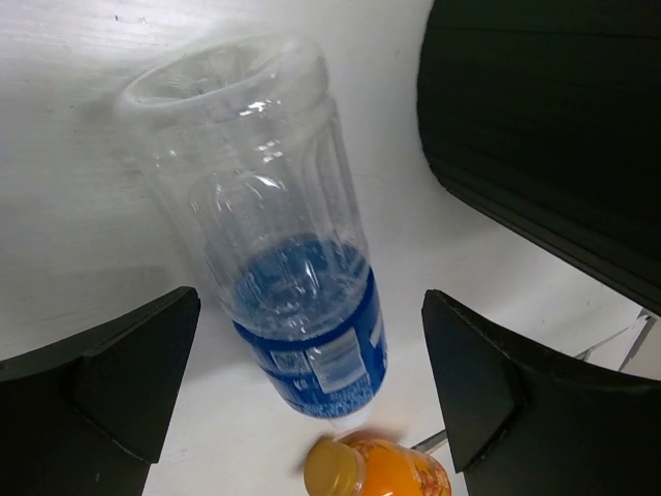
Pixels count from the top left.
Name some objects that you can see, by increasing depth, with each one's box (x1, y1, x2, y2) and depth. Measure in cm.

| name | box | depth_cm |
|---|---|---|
| clear plastic bottle | [117, 35, 386, 424] | 11.1 |
| orange bottle | [304, 439, 451, 496] | 29.1 |

